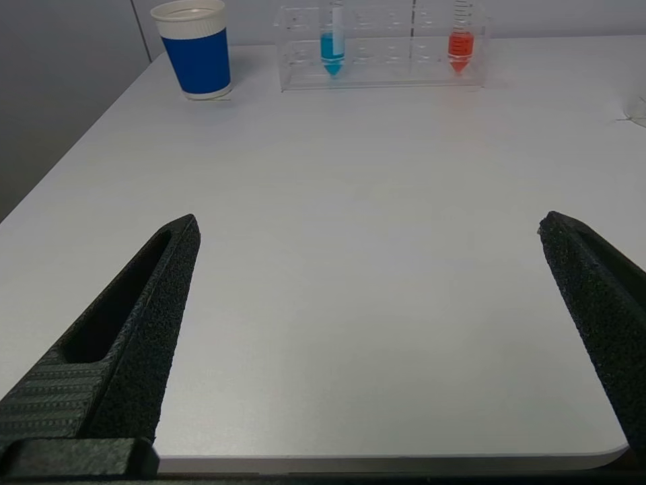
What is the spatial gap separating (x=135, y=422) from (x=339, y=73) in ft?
1.662

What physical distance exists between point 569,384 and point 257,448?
0.533 ft

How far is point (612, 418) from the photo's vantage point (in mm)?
205

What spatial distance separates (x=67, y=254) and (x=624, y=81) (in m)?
0.604

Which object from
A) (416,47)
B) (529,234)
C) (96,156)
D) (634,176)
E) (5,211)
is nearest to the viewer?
(529,234)

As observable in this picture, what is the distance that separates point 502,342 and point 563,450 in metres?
0.062

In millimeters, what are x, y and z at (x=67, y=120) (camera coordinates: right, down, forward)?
(-454, -216, 785)

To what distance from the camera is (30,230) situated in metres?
0.346

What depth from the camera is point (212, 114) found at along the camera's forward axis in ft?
1.590

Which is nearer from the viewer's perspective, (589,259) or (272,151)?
(589,259)

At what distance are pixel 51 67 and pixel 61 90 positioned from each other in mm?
41

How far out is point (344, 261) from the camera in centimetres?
29.9

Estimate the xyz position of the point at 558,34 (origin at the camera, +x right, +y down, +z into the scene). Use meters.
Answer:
(0.349, -0.308, 0.622)

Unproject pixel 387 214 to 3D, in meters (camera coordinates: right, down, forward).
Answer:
(0.050, -0.022, 0.334)

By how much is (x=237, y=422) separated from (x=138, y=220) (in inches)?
7.67

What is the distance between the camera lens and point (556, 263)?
109 millimetres

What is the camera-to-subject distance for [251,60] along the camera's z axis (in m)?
0.602

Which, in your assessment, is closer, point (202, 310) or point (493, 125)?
point (202, 310)

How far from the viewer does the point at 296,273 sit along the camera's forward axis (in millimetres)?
294

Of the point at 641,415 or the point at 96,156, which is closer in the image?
the point at 641,415

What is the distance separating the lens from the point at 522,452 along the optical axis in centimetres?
19.8

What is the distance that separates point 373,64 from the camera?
0.517 meters

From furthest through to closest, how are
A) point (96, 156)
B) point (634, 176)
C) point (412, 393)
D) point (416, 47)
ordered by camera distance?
point (416, 47) > point (96, 156) > point (634, 176) > point (412, 393)
